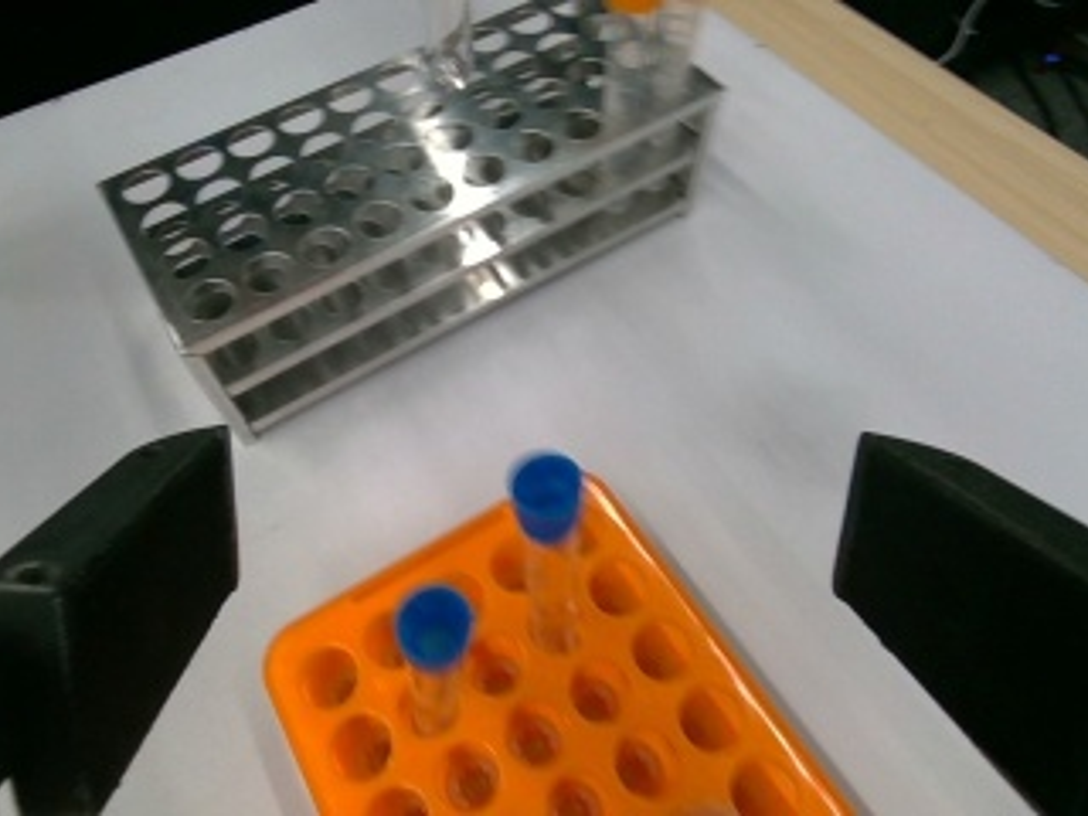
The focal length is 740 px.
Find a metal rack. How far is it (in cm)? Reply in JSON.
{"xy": [338, 229], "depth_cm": 28.0}
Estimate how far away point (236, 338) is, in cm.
26.6
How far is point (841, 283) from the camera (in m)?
0.343
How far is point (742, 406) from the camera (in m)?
0.314
